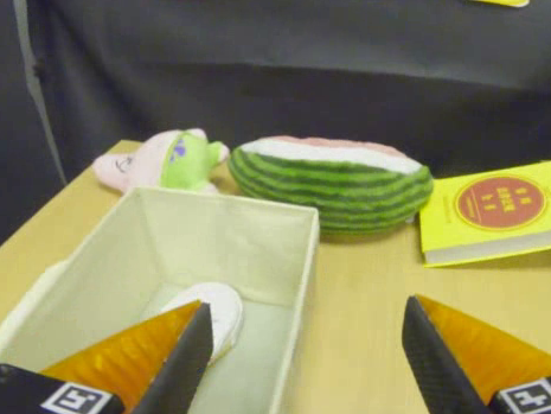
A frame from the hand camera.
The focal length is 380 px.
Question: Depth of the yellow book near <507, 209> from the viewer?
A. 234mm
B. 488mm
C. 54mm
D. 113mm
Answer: B.

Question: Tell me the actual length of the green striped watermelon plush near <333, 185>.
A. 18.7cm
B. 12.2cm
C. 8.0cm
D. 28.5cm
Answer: D.

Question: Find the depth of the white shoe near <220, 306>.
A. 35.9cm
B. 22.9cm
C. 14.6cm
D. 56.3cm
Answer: A.

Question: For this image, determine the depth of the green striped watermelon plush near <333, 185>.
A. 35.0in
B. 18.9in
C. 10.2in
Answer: B.

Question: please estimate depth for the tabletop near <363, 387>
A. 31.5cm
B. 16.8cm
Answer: A.

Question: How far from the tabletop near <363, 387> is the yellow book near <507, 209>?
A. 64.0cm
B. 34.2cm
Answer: B.

